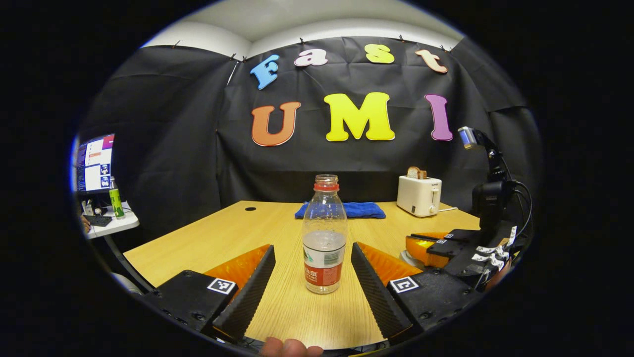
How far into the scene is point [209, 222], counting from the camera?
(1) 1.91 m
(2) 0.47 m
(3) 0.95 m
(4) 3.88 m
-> (2) 0.47 m
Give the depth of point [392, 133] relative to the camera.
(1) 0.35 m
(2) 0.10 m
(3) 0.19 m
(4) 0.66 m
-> (4) 0.66 m
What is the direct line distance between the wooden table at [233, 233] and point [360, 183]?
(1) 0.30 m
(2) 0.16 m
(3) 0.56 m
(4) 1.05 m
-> (3) 0.56 m
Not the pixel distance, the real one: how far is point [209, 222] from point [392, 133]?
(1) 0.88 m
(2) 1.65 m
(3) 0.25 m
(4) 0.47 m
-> (1) 0.88 m
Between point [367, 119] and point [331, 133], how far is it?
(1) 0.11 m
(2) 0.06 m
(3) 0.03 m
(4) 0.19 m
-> (4) 0.19 m
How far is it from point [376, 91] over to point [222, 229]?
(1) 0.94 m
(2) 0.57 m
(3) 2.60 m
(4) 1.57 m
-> (1) 0.94 m
